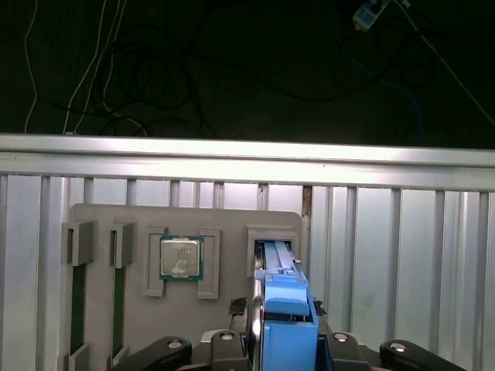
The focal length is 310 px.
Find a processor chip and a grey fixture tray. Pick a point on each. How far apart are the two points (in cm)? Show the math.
Processor chip: at (182, 257), depth ≈ 25.6 cm
Grey fixture tray: at (116, 220), depth ≈ 26.5 cm
Difference across the image ≈ 6.7 cm
Depth difference = 26.5 - 25.6 = 0.9 cm
Distance = sqrt(difference across the image^2 + depth difference^2) = sqrt(6.7^2 + 0.9^2) = 6.8 cm
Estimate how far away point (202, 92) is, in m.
1.107
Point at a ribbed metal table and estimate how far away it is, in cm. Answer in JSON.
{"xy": [387, 232], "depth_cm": 27.4}
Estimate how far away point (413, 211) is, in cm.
27.4
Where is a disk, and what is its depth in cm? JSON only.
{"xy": [285, 310], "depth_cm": 12.0}
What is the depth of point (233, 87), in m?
1.104
